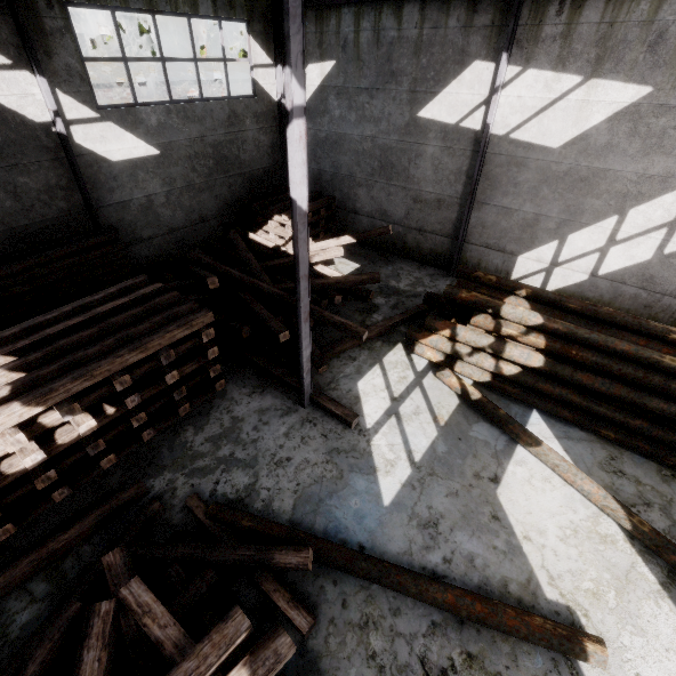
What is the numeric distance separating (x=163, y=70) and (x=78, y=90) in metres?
2.55

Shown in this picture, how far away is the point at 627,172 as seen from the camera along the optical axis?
9.05m

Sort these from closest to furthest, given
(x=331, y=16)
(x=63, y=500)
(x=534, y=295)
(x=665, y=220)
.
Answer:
(x=63, y=500) < (x=534, y=295) < (x=665, y=220) < (x=331, y=16)

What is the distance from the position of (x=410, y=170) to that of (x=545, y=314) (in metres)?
6.93

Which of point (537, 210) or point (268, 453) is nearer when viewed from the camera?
point (268, 453)

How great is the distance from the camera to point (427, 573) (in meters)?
5.32

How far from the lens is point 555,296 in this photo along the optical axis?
7.85m

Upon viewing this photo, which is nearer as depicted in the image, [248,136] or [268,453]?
[268,453]

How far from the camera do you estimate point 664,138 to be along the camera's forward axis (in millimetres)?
8427

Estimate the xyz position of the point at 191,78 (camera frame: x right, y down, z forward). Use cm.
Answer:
(-832, -1466, 2062)

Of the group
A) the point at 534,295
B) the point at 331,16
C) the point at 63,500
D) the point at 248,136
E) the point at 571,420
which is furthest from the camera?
the point at 248,136

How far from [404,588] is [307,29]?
15.3m

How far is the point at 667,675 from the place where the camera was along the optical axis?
4.53 metres

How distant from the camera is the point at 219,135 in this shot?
12.5 meters

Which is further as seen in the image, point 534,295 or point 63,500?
point 534,295

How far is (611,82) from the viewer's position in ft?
27.9

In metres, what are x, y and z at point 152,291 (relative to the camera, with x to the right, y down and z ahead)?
(-3.93, -0.97, 7.62)

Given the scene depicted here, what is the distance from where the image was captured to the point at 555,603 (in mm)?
5092

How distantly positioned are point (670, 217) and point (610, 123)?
265 centimetres

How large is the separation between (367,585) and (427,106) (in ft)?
39.7

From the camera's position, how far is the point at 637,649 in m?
4.72

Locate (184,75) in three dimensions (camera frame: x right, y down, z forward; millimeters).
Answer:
(-8848, -15026, 20939)

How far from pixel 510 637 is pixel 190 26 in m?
15.5
